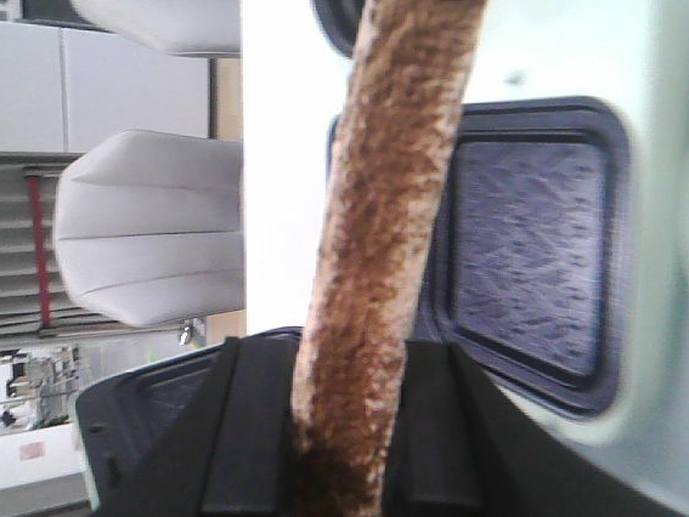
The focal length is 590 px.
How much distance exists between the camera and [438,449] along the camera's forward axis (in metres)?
0.086

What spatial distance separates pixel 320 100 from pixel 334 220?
49.6 cm

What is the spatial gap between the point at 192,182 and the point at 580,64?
4.593 feet

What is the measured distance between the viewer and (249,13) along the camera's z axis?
70.0cm

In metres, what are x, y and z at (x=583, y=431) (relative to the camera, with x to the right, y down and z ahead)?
(0.100, 0.072, 0.252)

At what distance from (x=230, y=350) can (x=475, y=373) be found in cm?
4.2

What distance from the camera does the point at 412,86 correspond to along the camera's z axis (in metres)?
0.081

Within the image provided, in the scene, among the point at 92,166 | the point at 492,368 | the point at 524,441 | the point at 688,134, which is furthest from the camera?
the point at 92,166

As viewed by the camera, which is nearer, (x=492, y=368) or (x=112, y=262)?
(x=492, y=368)

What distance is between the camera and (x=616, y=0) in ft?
0.732

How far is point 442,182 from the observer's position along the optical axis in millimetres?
86

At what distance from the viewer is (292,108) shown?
617 mm

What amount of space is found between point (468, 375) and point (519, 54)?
0.693ft

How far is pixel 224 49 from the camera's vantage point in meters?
1.065

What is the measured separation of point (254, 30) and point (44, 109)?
8.100 ft

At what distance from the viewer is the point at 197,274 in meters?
1.549

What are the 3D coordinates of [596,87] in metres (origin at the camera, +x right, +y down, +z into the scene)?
(0.099, -0.067, 0.234)

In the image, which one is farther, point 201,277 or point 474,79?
point 201,277

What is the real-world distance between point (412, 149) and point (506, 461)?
0.043 meters

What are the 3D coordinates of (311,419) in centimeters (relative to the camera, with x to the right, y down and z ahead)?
(-0.5, 2.4, 9.0)

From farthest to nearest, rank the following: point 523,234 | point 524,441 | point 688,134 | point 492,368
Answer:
1. point 492,368
2. point 523,234
3. point 688,134
4. point 524,441

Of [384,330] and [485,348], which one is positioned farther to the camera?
[485,348]

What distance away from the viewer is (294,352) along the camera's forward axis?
0.105 metres
